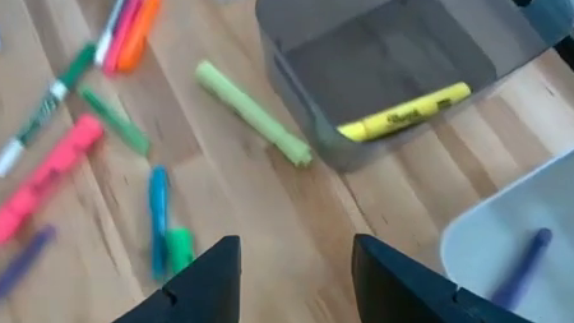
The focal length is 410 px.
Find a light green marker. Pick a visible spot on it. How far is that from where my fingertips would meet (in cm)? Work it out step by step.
Where the fingertips would meet: at (302, 251), depth ≈ 10.9 cm
Light green marker: at (251, 112), depth ≈ 33.7 cm
Ahead = object depth - fingertip depth = 33.7 - 10.9 = 22.8 cm
Right of the fingertips ≈ -1.9 cm
Down from the fingertips ≈ -7.4 cm
Distance = sqrt(ahead^2 + right^2 + down^2) = sqrt(22.8^2 + (-1.9)^2 + (-7.4)^2) = 24.0 cm
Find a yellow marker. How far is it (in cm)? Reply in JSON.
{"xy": [403, 112], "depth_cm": 32.7}
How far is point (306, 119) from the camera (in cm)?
31.0
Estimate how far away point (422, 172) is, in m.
0.333
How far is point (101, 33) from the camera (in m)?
0.376
